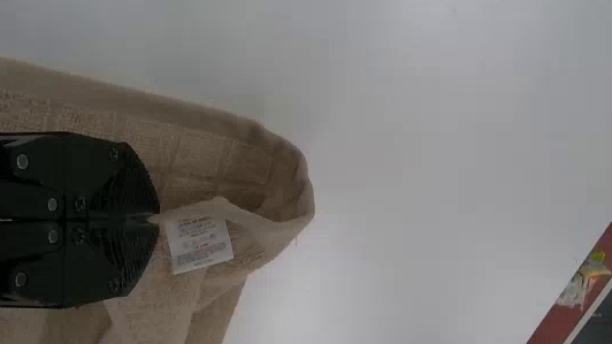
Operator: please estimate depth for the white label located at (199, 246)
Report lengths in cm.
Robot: 26.7 cm.
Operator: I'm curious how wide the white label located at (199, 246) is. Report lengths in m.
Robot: 0.034 m.
